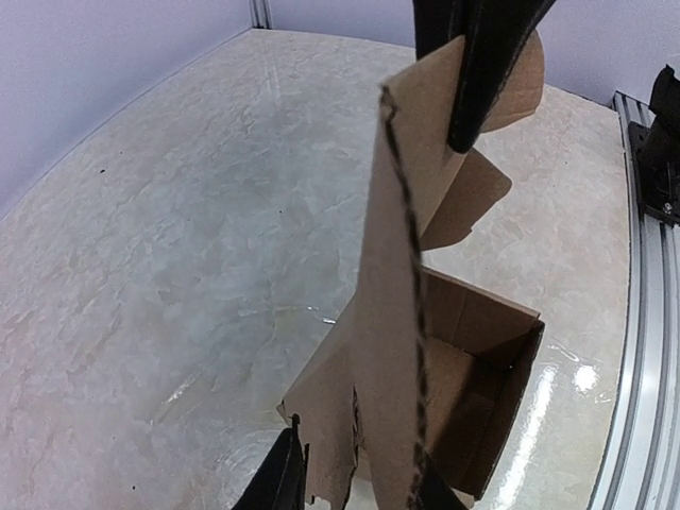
> Give the depth of the point at column 175, row 50 relative to the camera.
Options: 12 in | 23 in
23 in
> Say the depth of the point at column 447, row 441.
Options: 21 in | 8 in | 13 in
8 in
> Depth reading at the point at column 394, row 39?
Options: 25 in | 15 in
25 in
> Of the point at column 523, row 100 and the point at column 605, row 170, which one is farther from the camera?
Options: the point at column 523, row 100 | the point at column 605, row 170
the point at column 605, row 170
